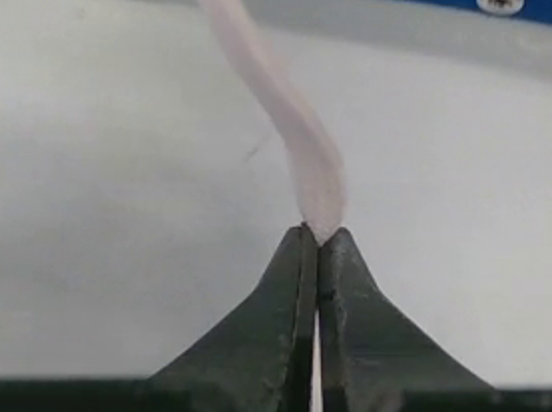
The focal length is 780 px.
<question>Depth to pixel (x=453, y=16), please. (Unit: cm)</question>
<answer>18.0 centimeters</answer>
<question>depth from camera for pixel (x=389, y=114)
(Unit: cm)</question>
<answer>18.8 centimeters</answer>
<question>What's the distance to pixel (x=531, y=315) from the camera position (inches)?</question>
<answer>7.7 inches</answer>
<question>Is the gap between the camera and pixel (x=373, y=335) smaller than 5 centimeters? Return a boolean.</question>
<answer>false</answer>
